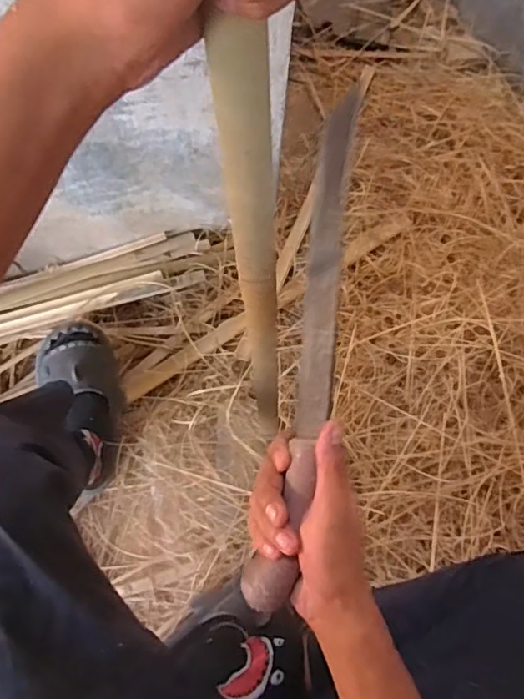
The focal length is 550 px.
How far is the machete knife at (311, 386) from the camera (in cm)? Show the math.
Edge pixels: (358, 88), (261, 614)
Actual span parallel to the image plane ≈ 40.9 cm
Span in pixels = sqrt((358 - 261)^2 + (614 - 88)^2) = 535 px
Depth = focal length * actual span / span in pixels = 550 * 40.9 / 535 = 42.0 cm
